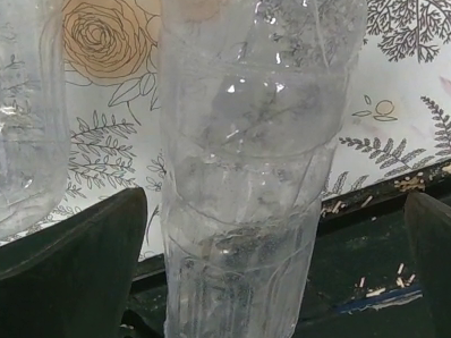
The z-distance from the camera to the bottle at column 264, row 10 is 0.11 m.
